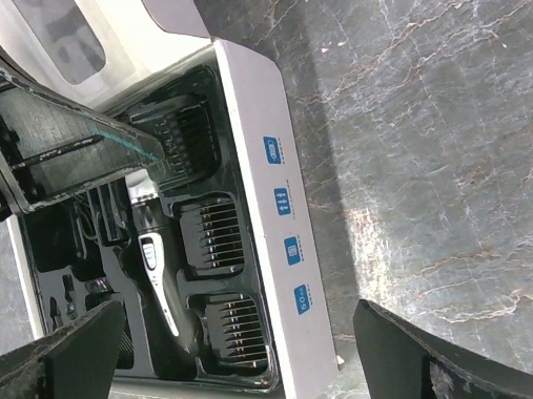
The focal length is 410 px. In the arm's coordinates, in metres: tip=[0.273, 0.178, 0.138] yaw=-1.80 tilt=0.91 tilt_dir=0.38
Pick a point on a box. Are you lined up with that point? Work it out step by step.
Box: pixel (104, 53)
Spot straight below the gripper: (363, 259)
Offset right in the picture ≈ -0.137 m
Offset up in the picture ≈ 0.126 m
Picture right, in the arm's axes = (cos(yaw), sin(yaw)) = (cos(-1.80), sin(-1.80)) = (-0.227, -0.974)
Picture up, in the arm's axes = (-sin(yaw), cos(yaw)) = (0.974, -0.227)
Move = offset right × picture right + offset up × picture up = -0.137 × (-0.227, -0.974) + 0.126 × (0.974, -0.227) = (0.154, 0.105) m
Goal = tip + move = (0.273, 0.178) + (0.154, 0.105) = (0.427, 0.283) m
Length of the move = √(0.154² + 0.105²) = 0.186 m
Lined up (within 0.02 m)? 0.186 ≥ 0.02, so no
